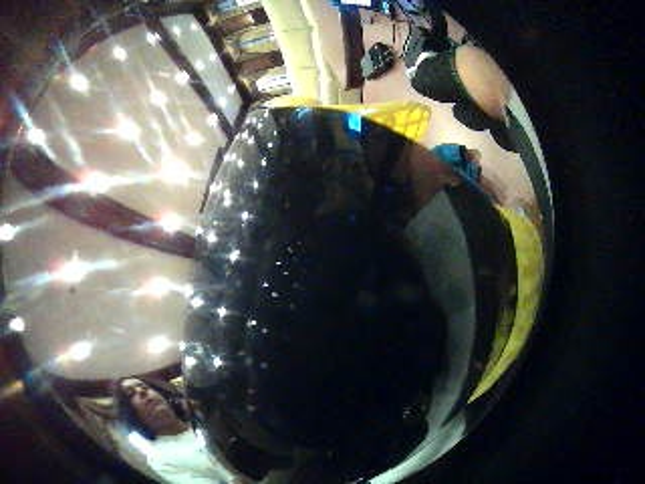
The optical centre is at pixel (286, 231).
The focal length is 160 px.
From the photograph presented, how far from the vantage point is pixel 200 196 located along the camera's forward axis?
14.561 ft

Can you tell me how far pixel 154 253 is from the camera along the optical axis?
3.037 meters

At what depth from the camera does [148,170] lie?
280.0cm

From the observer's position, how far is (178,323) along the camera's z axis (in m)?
3.346

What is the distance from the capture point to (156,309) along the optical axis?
284.1 cm

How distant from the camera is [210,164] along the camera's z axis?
469.2 cm

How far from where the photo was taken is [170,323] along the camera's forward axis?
3117 mm

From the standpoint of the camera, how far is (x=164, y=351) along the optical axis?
2675 millimetres
